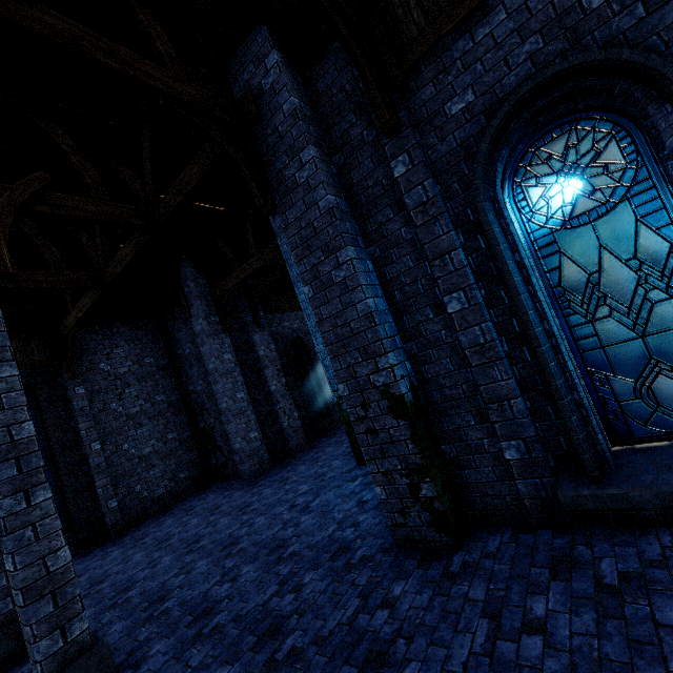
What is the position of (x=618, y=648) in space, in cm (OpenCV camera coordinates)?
(210, 232, 251)

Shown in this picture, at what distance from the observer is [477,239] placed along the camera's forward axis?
161 inches

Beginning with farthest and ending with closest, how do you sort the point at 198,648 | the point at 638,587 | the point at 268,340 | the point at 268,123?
the point at 268,340
the point at 268,123
the point at 198,648
the point at 638,587

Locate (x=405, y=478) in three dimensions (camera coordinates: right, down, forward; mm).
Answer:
(927, 1917, 4527)

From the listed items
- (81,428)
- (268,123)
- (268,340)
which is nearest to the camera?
(268,123)

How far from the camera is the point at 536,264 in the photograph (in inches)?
162

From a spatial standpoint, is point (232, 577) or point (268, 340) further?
point (268, 340)

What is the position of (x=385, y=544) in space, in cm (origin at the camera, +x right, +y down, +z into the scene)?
(72, 305, 494)

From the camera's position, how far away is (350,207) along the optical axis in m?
5.02

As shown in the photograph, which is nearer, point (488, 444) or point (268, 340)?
point (488, 444)

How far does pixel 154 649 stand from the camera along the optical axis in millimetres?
4449

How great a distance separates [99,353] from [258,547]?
9.76 metres

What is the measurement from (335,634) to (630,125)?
6.17 metres

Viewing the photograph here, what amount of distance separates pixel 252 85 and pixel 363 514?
735 cm

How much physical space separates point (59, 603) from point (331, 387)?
630 cm

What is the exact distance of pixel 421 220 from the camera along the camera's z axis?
438cm

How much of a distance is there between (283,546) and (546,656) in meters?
4.44

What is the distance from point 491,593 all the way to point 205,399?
38.9 ft

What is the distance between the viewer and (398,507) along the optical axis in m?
4.65

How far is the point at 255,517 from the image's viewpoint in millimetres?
7941

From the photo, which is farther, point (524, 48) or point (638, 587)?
point (524, 48)

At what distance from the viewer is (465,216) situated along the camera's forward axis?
4133 mm

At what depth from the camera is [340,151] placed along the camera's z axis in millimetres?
5000
